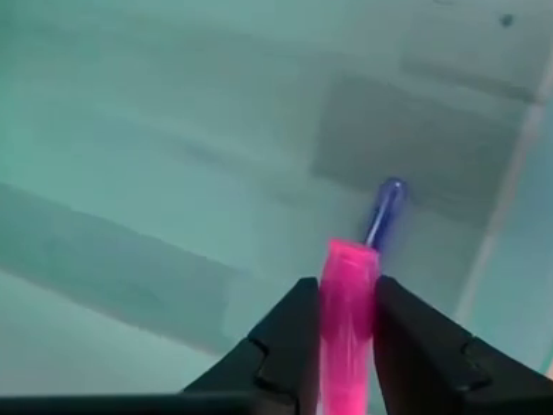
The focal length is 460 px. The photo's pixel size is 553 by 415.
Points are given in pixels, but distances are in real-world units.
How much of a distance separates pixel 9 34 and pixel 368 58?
0.150 m

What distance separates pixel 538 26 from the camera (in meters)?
0.141

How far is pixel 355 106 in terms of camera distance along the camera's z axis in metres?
0.161

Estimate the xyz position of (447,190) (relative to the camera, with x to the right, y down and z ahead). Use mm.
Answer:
(60, -6, 156)

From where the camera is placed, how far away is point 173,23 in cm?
17.6

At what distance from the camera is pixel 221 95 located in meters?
0.175

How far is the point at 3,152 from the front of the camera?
208mm

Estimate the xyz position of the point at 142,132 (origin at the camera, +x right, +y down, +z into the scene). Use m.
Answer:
(-0.053, -0.030, 0.187)

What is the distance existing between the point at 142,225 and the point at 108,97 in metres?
0.054

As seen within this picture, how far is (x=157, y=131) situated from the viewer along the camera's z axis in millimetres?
185

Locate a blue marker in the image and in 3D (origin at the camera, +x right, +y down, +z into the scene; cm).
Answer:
[383,210], at (3.8, 0.1, 16.0)

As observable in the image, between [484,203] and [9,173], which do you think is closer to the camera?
[484,203]

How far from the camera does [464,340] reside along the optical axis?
7.1 centimetres

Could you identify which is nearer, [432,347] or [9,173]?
[432,347]

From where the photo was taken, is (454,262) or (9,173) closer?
(454,262)

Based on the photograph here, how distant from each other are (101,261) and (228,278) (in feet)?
0.194

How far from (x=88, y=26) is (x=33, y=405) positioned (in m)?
0.182

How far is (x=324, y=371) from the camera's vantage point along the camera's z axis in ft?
0.377
